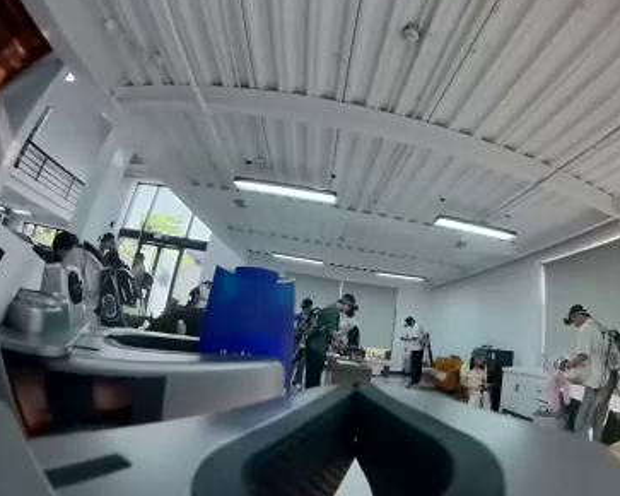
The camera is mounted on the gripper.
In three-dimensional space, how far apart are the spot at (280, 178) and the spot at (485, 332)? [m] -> 4.9 m.
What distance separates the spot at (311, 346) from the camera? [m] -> 3.1 m.
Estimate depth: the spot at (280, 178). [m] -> 3.3 m.
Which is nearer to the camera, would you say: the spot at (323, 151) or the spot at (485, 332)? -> The spot at (323, 151).
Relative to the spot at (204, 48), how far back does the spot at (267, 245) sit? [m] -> 3.5 m.
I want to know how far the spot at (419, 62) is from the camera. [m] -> 1.4 m.
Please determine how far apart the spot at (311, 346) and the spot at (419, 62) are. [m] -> 3.1 m.
